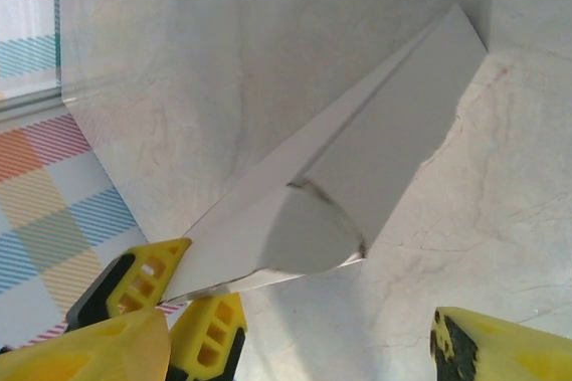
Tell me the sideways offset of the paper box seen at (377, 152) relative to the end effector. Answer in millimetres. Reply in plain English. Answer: The left-right offset of the paper box seen at (377, 152) with respect to the end effector is 23 mm right.
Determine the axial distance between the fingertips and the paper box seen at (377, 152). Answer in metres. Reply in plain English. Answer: For the fingertips to be even with the paper box seen at (377, 152), the arm must advance 0.040 m.
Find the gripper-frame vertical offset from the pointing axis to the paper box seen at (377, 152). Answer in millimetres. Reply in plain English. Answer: The gripper's vertical error to the paper box seen at (377, 152), expressed in its own frame, is 28 mm up.
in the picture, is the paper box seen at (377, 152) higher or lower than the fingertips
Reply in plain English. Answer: The paper box seen at (377, 152) is higher in the picture.
